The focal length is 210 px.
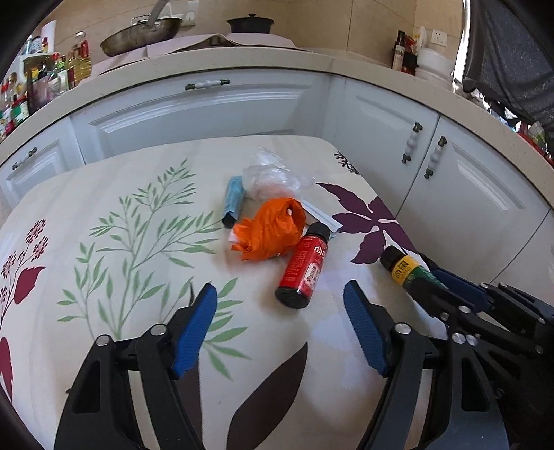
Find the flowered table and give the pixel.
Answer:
[114,305]

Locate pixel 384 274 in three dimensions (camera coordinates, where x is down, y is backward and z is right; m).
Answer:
(0.035, -0.162, 0.088)

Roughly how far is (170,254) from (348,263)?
149 mm

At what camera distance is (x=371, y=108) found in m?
0.498

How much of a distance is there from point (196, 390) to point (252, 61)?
0.638m

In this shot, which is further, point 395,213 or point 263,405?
point 395,213

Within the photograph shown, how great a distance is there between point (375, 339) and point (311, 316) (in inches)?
2.56

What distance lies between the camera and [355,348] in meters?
0.119

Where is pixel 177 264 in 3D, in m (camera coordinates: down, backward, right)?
(0.025, -0.155, -0.082)

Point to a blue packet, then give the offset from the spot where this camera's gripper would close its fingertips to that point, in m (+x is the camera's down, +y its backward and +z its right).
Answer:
(234, 199), offset (-0.066, -0.066, -0.043)

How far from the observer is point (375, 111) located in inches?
19.26

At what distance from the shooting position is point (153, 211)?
195 mm

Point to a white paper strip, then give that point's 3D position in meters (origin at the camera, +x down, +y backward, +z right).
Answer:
[322, 215], at (-0.016, -0.191, 0.039)

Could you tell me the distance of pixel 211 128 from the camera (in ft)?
1.733

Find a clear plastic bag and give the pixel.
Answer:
[274, 177]

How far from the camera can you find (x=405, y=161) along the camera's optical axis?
1.477ft

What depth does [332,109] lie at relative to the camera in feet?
2.068

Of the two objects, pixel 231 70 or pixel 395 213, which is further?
pixel 395 213

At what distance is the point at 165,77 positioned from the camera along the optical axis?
358 mm

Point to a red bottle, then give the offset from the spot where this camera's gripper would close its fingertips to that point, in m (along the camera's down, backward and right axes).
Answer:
(305,267), offset (-0.012, -0.007, 0.017)

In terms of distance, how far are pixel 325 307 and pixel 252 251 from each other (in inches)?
2.56

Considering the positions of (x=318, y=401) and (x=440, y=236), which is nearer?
(x=318, y=401)

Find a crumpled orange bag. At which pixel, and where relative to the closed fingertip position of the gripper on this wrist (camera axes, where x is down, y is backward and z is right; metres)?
(270,232), offset (-0.035, -0.014, -0.006)
